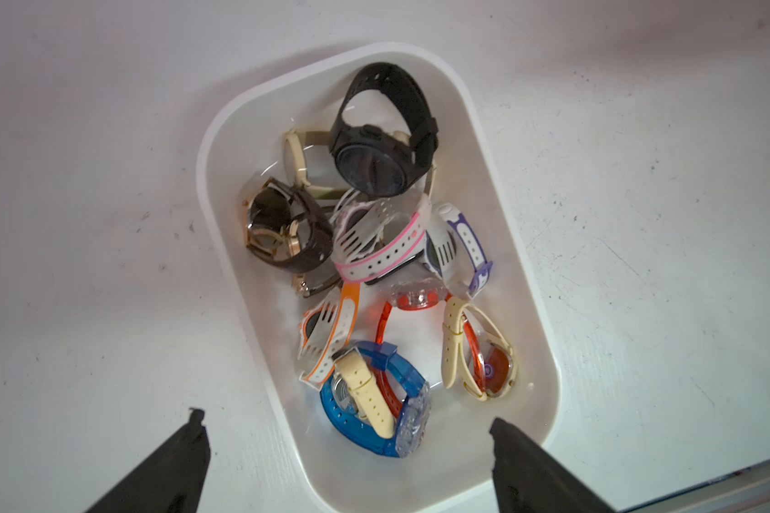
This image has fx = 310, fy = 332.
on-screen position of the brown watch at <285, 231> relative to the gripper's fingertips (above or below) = Above
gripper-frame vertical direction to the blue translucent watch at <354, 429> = Down
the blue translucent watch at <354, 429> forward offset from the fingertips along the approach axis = 3.1 inches
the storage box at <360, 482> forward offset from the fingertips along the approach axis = 2.2 inches
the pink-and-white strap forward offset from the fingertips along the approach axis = 3.9 inches
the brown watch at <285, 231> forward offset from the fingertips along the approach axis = 5.1 inches
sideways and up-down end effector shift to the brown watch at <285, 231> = 1.5 inches left, 0.7 inches up
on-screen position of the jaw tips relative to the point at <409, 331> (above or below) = Below
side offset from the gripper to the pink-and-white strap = 0.8 inches right
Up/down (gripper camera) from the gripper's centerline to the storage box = Down
